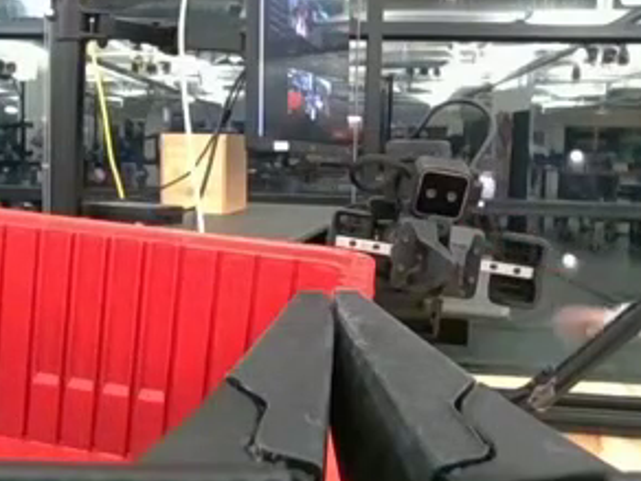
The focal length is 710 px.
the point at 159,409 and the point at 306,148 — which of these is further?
the point at 306,148

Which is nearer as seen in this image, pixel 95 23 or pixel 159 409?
pixel 159 409

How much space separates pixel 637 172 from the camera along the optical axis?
134.56 inches

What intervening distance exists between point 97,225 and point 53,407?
0.540 ft

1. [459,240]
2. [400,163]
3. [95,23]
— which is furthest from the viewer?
[95,23]

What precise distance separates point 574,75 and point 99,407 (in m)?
3.24

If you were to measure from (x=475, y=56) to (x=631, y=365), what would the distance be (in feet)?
8.91

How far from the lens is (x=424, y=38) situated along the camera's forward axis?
3382 mm

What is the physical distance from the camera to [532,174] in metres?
3.46

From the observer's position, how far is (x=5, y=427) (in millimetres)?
623

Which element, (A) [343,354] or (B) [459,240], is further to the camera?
(B) [459,240]

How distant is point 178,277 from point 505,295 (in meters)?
0.28

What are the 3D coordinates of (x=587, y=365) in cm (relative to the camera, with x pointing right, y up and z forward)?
(27.3, -12.8, 76.8)

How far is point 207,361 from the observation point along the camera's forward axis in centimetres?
59.4

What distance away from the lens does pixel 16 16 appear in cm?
336.8

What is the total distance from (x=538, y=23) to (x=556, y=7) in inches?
4.33

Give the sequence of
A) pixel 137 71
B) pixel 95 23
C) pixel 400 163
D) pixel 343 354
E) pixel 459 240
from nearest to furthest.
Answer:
pixel 343 354 → pixel 459 240 → pixel 400 163 → pixel 95 23 → pixel 137 71

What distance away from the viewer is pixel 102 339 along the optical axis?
23.85 inches

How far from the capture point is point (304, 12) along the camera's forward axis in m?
1.20

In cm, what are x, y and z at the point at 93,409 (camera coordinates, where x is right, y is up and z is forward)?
(-19.8, -14.6, 61.2)

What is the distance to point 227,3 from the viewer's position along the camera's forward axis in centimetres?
320.5

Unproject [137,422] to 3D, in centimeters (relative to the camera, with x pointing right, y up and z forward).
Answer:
(-15.8, -15.5, 60.6)

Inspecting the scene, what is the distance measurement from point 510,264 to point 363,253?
130 mm
